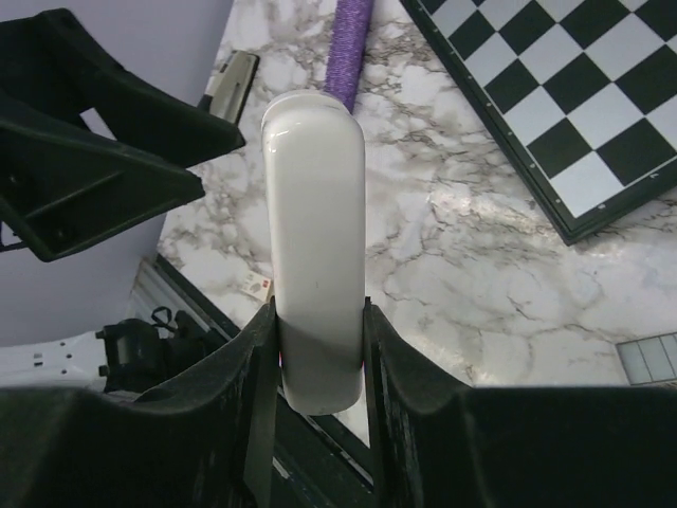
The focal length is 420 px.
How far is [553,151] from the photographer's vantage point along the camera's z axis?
316 millimetres

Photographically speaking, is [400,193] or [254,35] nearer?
[400,193]

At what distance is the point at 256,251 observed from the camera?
57.5 cm

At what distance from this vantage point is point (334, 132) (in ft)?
0.350

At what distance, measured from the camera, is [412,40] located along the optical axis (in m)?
0.445

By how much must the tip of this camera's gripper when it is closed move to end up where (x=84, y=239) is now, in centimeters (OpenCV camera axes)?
(-11.9, -2.8, 5.1)

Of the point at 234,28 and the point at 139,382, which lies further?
the point at 234,28

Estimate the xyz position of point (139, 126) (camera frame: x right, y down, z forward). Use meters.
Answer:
(-0.118, -0.076, 0.241)

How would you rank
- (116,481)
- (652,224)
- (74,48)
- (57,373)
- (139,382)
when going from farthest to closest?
(139,382) > (57,373) > (652,224) > (74,48) > (116,481)

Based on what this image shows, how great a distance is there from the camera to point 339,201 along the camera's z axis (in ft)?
0.373

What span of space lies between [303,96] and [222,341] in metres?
0.533

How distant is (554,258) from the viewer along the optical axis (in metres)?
0.325

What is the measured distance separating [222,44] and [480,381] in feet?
2.227

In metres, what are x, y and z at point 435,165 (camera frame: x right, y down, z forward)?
(0.092, -0.089, 0.407)

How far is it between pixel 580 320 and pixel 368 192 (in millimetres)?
241

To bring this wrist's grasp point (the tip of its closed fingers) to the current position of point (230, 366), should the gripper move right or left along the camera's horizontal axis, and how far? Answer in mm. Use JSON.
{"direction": "left", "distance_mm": 18}

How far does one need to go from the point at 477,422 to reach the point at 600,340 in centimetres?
32.3

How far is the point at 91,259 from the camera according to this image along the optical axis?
0.749 metres

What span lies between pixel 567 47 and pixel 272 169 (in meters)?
0.317

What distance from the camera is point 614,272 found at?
0.298 metres

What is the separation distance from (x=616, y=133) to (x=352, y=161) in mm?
269

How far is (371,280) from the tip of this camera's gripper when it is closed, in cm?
29.3

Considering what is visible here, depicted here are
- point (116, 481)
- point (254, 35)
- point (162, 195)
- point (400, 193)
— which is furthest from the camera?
point (254, 35)

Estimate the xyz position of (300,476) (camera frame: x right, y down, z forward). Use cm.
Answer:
(-4.6, 25.0, 46.7)

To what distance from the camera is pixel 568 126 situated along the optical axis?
31.1cm

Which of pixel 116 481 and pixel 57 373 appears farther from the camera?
pixel 57 373

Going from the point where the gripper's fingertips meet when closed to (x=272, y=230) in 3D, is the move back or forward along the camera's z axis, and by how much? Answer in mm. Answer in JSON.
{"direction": "back", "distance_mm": 33}
